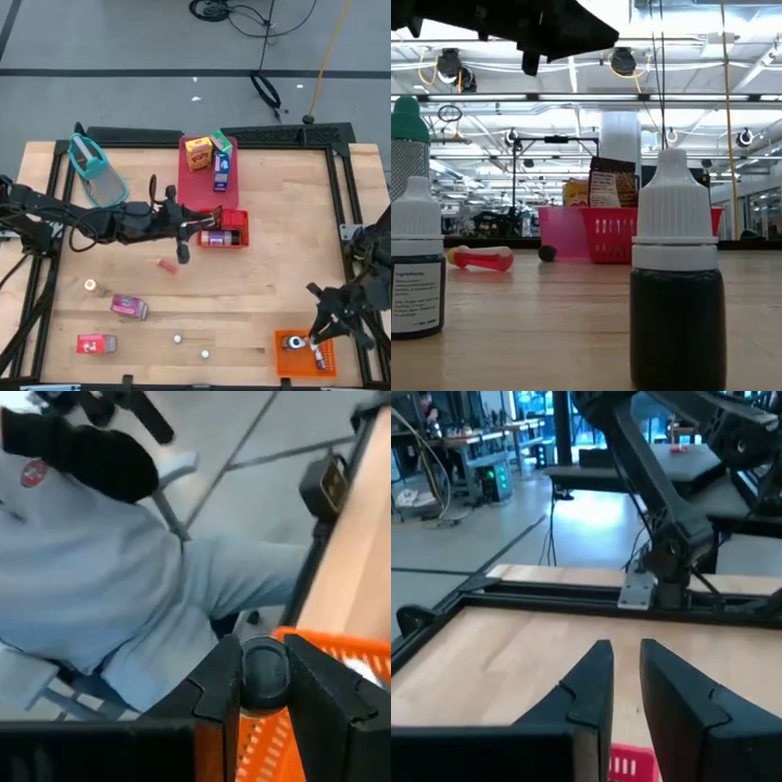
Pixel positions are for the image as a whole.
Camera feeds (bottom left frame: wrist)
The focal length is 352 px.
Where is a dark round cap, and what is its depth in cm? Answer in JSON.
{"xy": [264, 671], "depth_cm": 9.3}
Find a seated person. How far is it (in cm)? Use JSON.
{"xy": [61, 532], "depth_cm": 61.8}
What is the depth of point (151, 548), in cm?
76.0
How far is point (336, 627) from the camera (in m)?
0.298
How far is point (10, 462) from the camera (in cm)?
57.8
